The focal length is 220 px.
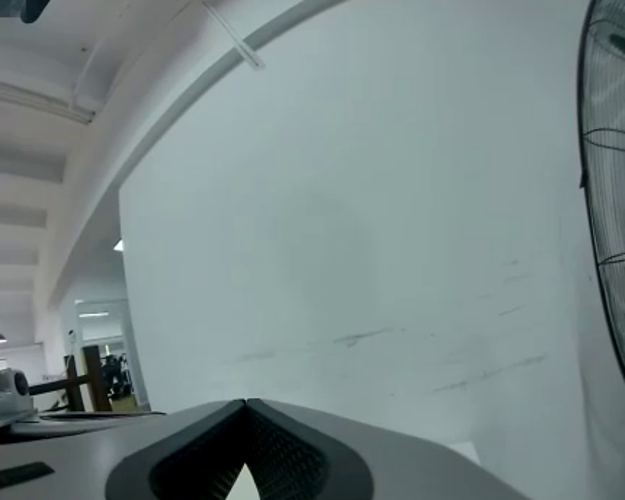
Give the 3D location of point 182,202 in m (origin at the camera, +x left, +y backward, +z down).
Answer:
(0.483, -0.744, -0.199)

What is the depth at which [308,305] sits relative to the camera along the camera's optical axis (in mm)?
525

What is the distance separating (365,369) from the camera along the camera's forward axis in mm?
456

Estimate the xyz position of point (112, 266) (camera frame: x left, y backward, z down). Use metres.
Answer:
(3.690, -3.024, 0.176)

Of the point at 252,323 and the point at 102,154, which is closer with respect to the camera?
the point at 252,323

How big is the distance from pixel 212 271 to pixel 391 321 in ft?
1.73

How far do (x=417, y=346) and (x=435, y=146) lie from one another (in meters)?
0.43

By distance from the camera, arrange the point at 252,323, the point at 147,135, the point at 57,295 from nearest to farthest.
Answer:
1. the point at 252,323
2. the point at 147,135
3. the point at 57,295

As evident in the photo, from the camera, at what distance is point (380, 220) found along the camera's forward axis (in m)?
0.50

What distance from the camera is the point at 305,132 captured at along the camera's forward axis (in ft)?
1.96

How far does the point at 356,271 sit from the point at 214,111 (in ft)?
2.61

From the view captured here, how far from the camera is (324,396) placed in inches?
18.55

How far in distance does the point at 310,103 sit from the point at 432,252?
0.51 meters

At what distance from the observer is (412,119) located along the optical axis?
509 mm

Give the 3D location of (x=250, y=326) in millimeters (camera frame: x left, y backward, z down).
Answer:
(167, -569, 213)

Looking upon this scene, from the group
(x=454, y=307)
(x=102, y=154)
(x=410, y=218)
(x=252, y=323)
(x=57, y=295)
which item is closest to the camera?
(x=454, y=307)

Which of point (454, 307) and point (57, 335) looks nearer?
point (454, 307)

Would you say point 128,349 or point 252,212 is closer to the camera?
point 252,212

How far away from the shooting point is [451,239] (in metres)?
0.45

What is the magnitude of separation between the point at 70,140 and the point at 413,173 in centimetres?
307.3

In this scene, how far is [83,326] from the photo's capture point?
2805mm

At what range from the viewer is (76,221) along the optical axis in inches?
45.11

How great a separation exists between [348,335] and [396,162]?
0.41 metres
